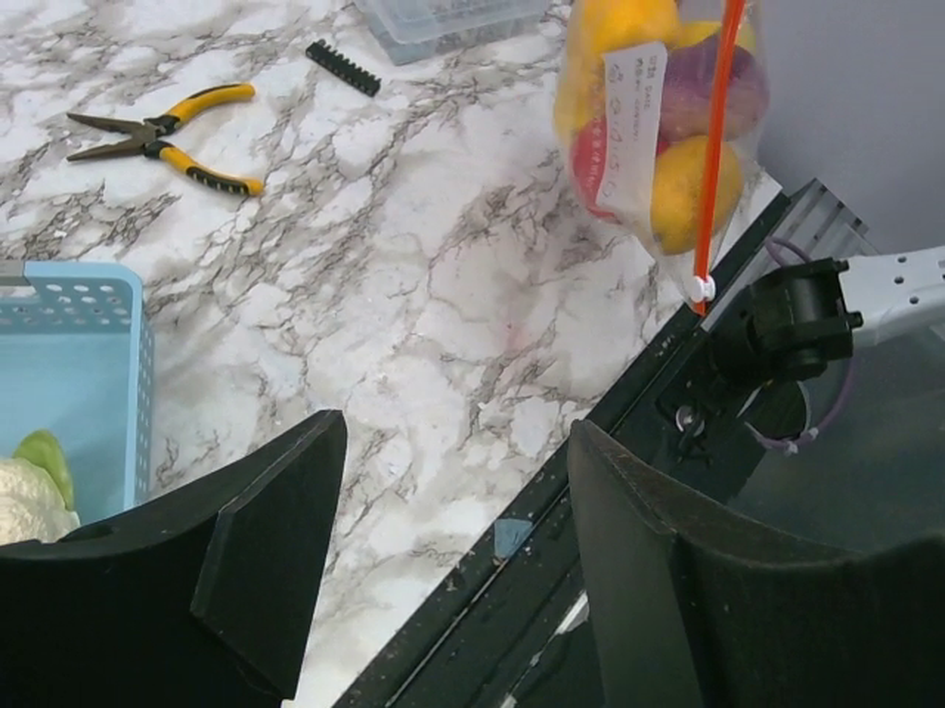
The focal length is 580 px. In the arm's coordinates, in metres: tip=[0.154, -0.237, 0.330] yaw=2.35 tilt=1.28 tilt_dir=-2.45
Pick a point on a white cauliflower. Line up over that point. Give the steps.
White cauliflower: at (34, 512)
Going straight down, the gripper lands at: (348, 542)
Gap right in the image ≈ -0.180 m
Gap up in the image ≈ 0.004 m
Image right, in the arm's axes = (cos(yaw), sin(yaw)) = (cos(2.35), sin(2.35)) = (-0.703, 0.711)
Image up, in the arm's axes = (-sin(yaw), cos(yaw)) = (-0.711, -0.703)
Move = gap right × image right + gap up × image up = -0.180 × (-0.703, 0.711) + 0.004 × (-0.711, -0.703) = (0.124, -0.131) m
Target = tip + move = (0.154, -0.237) + (0.124, -0.131) = (0.278, -0.368) m
Length of the move = √(0.124² + (-0.131)²) = 0.180 m
Lined up before the move (within 0.02 m)? 0.180 ≥ 0.02, so no
